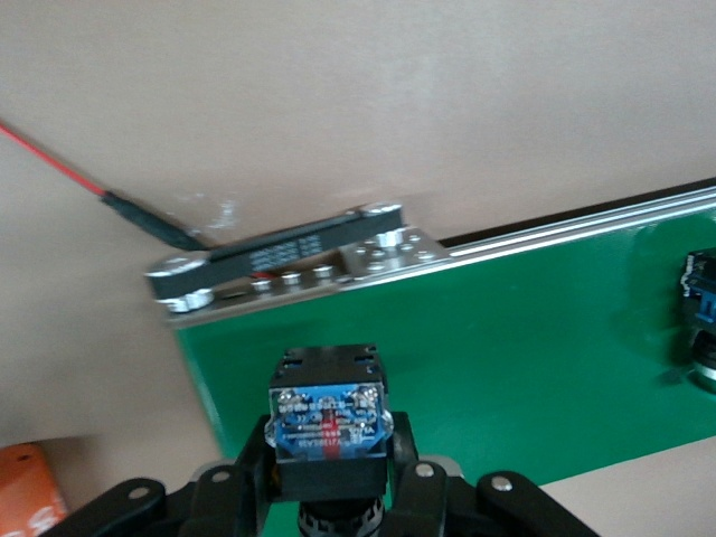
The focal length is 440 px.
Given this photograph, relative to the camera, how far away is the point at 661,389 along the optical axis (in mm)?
244

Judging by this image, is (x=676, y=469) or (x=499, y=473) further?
(x=676, y=469)

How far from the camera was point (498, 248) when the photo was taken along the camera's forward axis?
21.1cm

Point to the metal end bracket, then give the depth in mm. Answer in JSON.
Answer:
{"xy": [394, 256], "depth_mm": 222}

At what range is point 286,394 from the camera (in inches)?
4.88

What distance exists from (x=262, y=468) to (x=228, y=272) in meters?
0.091

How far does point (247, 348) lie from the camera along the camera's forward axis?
202 mm

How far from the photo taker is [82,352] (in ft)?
0.845

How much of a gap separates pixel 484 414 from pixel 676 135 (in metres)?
0.218

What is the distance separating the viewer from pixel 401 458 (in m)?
0.126

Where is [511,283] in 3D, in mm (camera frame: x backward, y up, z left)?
(-211, -5, -73)

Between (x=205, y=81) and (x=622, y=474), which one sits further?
(x=622, y=474)

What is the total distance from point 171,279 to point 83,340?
11.5cm

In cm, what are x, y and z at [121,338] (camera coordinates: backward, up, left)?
(-25.9, -3.9, 14.4)

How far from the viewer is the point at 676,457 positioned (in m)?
0.373

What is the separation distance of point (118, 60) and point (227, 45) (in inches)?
2.14

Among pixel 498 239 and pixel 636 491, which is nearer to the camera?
pixel 498 239

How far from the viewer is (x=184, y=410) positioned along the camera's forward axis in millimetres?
281
